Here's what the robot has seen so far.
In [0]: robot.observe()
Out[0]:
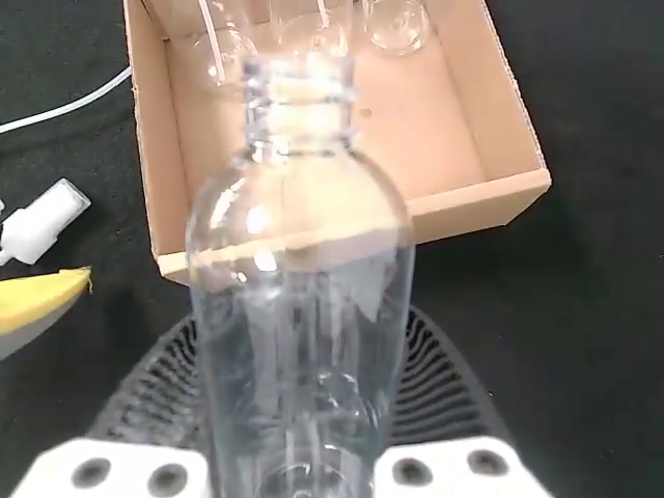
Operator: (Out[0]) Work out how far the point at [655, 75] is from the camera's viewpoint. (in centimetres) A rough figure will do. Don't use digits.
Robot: twenty-five centimetres
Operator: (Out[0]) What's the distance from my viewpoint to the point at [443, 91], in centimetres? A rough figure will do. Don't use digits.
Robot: twenty-four centimetres
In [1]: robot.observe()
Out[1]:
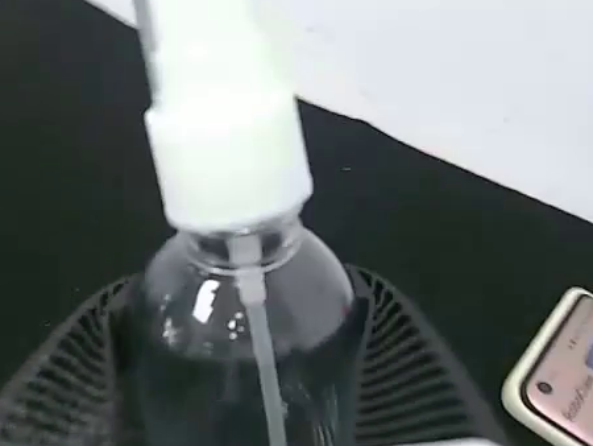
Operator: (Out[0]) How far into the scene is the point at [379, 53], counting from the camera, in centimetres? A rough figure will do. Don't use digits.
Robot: twenty-five centimetres
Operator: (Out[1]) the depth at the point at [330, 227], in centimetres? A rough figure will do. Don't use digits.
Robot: twenty-seven centimetres
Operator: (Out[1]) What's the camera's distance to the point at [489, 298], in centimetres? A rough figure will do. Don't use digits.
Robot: twenty-five centimetres
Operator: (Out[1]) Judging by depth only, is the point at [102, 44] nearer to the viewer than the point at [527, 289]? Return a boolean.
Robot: false
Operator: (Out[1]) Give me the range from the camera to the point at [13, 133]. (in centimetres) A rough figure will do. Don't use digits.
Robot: twenty-eight centimetres
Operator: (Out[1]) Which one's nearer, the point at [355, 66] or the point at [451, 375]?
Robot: the point at [451, 375]
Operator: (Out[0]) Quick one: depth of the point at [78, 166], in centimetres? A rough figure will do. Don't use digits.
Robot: twenty-four centimetres
